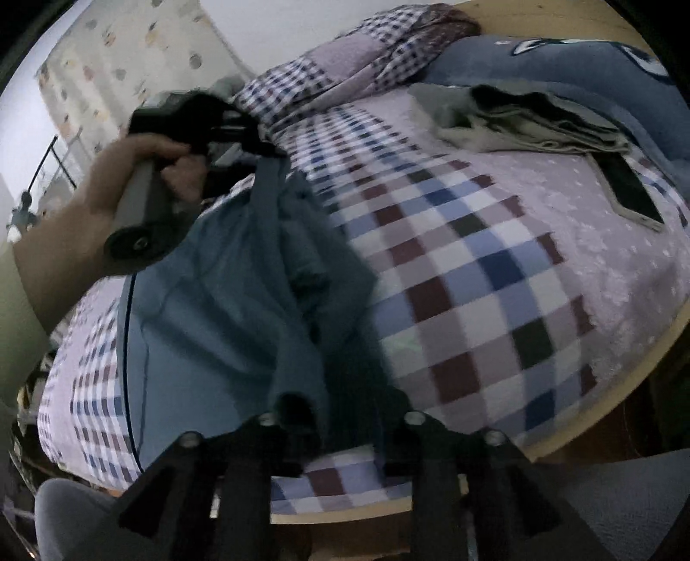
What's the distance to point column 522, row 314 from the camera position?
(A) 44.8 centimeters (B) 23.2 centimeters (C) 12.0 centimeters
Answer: C
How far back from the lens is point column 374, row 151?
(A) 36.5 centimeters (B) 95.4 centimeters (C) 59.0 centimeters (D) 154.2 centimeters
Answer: A
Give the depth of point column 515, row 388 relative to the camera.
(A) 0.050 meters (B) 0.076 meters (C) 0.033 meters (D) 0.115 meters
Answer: D
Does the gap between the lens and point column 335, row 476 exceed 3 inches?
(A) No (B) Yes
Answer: B
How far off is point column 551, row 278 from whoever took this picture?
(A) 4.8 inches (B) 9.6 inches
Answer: A
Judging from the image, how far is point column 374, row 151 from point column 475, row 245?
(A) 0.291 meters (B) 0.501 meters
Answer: A
